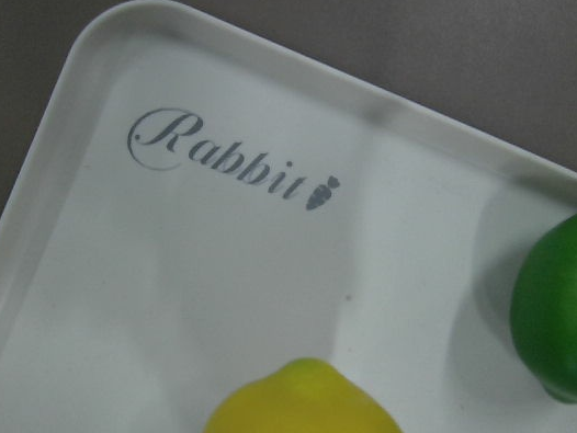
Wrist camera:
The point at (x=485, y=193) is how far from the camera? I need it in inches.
8.5

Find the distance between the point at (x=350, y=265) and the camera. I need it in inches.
8.4

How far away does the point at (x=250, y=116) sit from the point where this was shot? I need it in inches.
8.3

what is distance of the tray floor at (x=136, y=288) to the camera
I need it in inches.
8.2

